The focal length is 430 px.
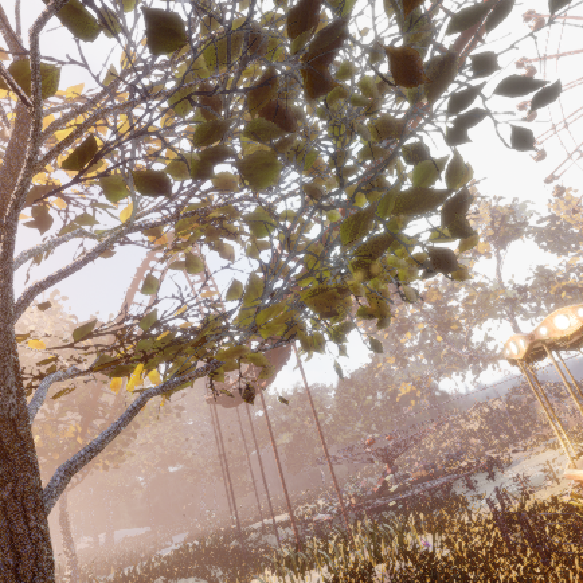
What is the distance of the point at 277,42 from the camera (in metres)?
2.56

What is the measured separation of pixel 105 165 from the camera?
16.3 feet

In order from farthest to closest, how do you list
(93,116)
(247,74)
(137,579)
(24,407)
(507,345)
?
1. (137,579)
2. (507,345)
3. (247,74)
4. (24,407)
5. (93,116)

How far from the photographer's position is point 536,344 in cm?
1255

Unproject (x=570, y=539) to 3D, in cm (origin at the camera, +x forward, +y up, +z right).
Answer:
(1215, -680, 773)

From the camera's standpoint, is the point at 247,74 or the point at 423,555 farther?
the point at 423,555

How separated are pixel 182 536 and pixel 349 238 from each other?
80.7 m

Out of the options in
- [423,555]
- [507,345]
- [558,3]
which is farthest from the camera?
[507,345]

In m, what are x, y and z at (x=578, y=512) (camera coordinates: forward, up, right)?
(11.63, -5.82, 7.64)

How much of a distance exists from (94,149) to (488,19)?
1.90 meters

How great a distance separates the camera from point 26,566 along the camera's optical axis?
5.65ft

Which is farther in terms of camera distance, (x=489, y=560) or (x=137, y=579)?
(x=137, y=579)

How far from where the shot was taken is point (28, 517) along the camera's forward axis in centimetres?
180

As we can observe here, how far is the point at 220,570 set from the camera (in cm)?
2309

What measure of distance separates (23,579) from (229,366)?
2105mm

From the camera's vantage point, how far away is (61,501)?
3260cm

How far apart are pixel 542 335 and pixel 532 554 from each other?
5.81 meters

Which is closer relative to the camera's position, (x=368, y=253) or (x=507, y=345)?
(x=368, y=253)

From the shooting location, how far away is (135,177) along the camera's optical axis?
1563mm

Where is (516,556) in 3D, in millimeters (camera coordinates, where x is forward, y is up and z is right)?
(12402, -7383, 6332)

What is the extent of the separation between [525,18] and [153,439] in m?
88.8

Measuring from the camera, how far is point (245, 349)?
8.07 feet

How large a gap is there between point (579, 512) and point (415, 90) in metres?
13.7
